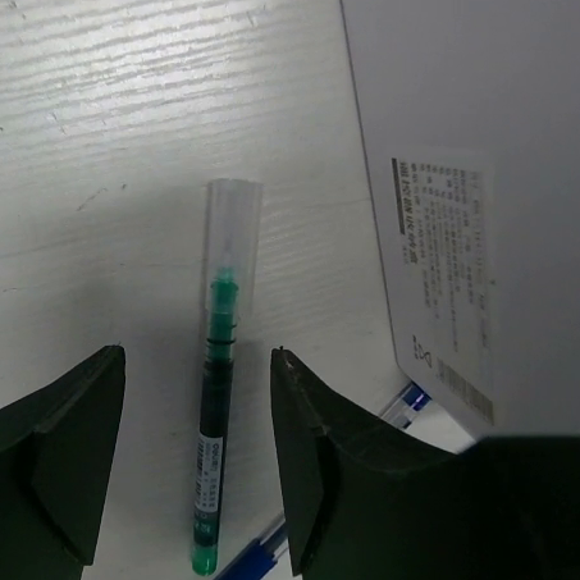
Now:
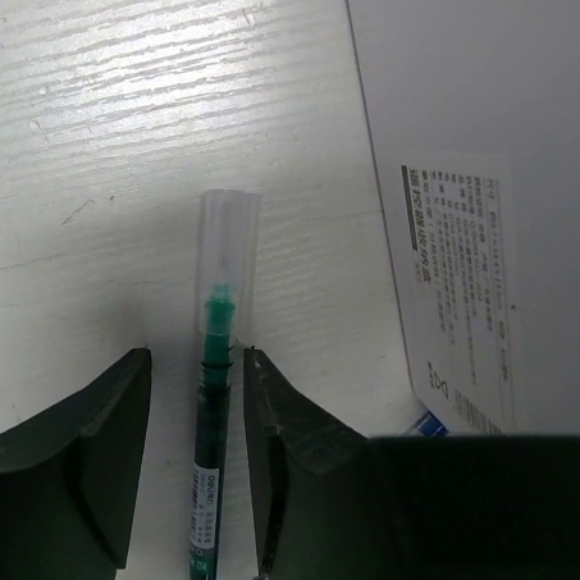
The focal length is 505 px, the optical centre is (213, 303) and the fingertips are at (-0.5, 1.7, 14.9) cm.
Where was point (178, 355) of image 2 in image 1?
[184, 332]
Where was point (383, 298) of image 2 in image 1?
[371, 278]
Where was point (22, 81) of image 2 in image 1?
[40, 75]
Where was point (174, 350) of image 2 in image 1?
[180, 328]
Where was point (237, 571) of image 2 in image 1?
[237, 532]
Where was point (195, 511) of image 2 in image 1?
[200, 478]
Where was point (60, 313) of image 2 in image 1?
[74, 294]
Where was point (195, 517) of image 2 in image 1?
[200, 484]
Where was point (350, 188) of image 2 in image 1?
[342, 178]
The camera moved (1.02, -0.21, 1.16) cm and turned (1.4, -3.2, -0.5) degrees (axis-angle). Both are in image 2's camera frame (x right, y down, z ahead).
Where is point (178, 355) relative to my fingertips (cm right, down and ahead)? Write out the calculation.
In image 1: (184, 332)
Lens distortion: small
Without the rotation = (184, 332) rotated by (-1.4, 3.2, 0.5) degrees = (212, 344)
Parallax in x = 212 - 178 = 34 px
Pixels from centre = 212 - 213 = -1 px
Depth = (focal length * move right - pixels from centre * move ahead) / parallax = (505 * 1.02 - (-1) * 1.16) / 34 = (515.1 - (-1.16)) / 34 = 516.26 / 34 = 15.2 cm
Right of the camera = (x - centre x) * depth / focal length = (178 - 213) * 15.2 / 505 = -1.1 cm
Down from the camera = (y - centre y) * depth / focal length = (355 - 303) * 15.2 / 505 = 1.6 cm
Offset = (right, down, depth) - fingertips = (-1.1, 1.6, 15.2) - (-0.5, 1.7, 14.9) = (-0.6, -0.1, 0.3) cm
If I closed now, would that point be between the fingertips? yes
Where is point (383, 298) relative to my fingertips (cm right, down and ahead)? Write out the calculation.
In image 1: (371, 278)
Lens distortion: small
Without the rotation = (371, 278) rotated by (-1.4, 3.2, 0.5) degrees = (403, 292)
Parallax in x = 403 - 383 = 20 px
Pixels from centre = 403 - 213 = 190 px
Depth = (focal length * move right - pixels from centre * move ahead) / parallax = (505 * 1.02 - 190 * 1.16) / 20 = (515.1 - 220.4) / 20 = 294.7 / 20 = 14.7 cm
Right of the camera = (x - centre x) * depth / focal length = (383 - 213) * 14.7 / 505 = 4.9 cm
Down from the camera = (y - centre y) * depth / focal length = (298 - 303) * 14.7 / 505 = -0.1 cm
Offset = (right, down, depth) - fingertips = (4.9, -0.1, 14.7) - (-0.5, 1.7, 14.9) = (5.4, -1.8, -0.2) cm
If I closed now, would that point be between the fingertips? no
